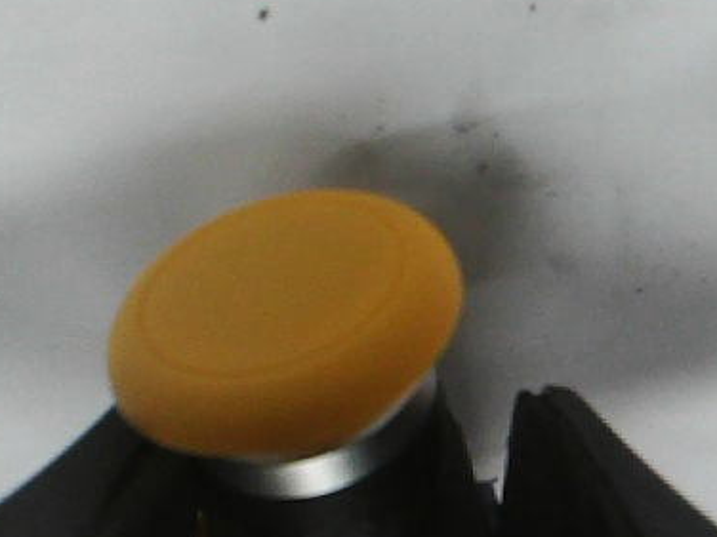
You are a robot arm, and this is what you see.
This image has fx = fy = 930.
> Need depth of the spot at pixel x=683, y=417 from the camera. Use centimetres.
roughly 14.8 centimetres
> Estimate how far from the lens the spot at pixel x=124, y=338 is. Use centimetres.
roughly 9.8 centimetres
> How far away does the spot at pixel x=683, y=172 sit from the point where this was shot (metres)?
roughly 0.128 metres
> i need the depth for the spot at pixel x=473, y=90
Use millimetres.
roughly 120 millimetres
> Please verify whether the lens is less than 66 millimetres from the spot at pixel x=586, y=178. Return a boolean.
false
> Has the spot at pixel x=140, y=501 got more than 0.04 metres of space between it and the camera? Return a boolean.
true
